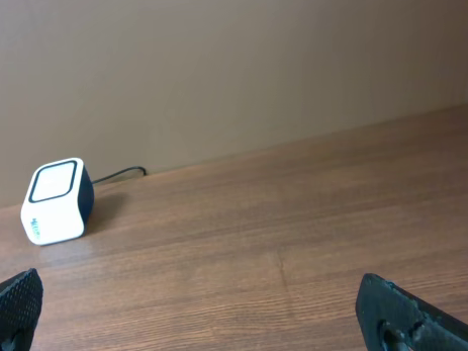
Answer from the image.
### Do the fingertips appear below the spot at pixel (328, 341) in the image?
No.

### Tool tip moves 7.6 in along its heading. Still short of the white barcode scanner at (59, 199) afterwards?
Yes.

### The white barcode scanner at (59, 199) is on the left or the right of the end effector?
Left.

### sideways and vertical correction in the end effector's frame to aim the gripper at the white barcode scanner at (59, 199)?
Left: 8.2 in, down: 6.8 in.

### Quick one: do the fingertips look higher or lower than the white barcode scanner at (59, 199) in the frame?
Lower.

